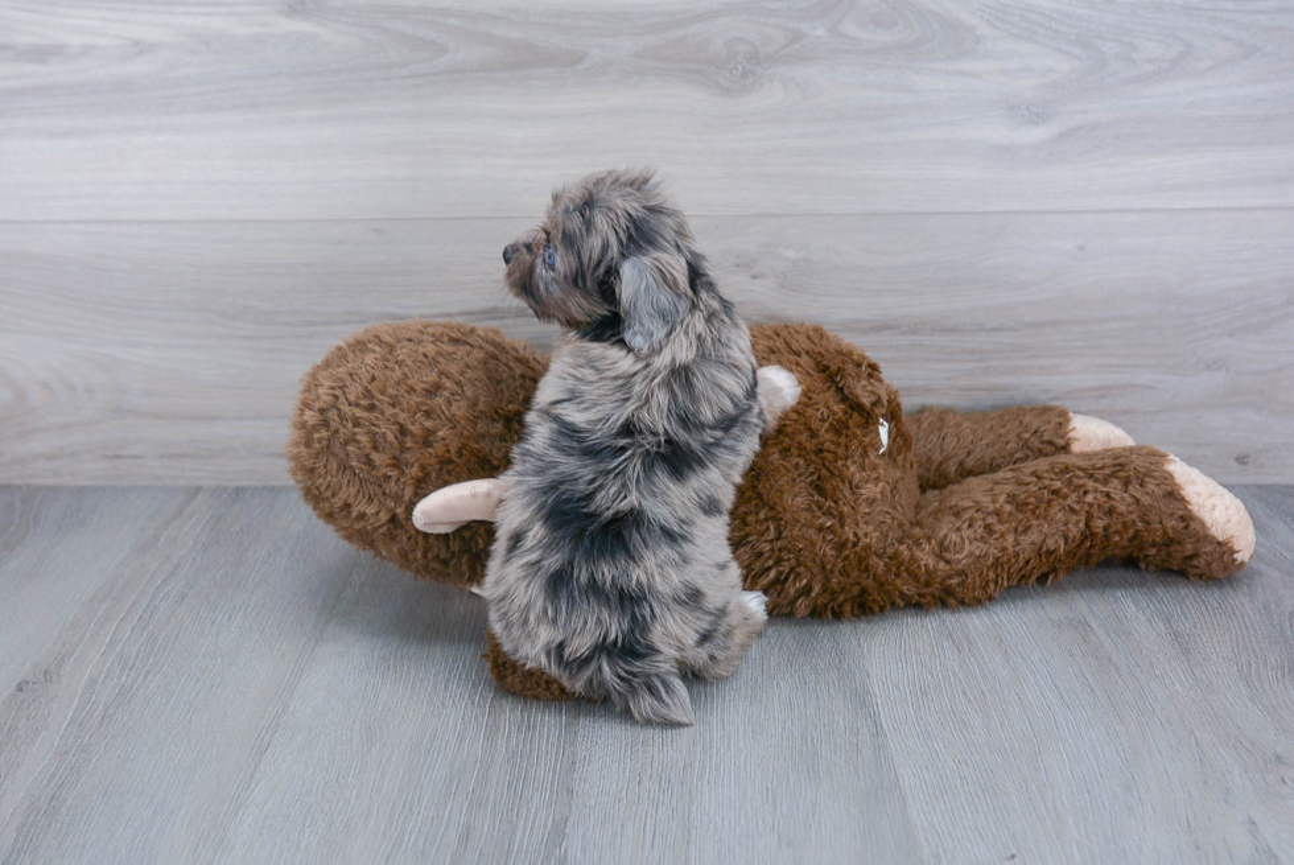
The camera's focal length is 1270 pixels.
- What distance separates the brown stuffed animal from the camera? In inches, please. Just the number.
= 24.8
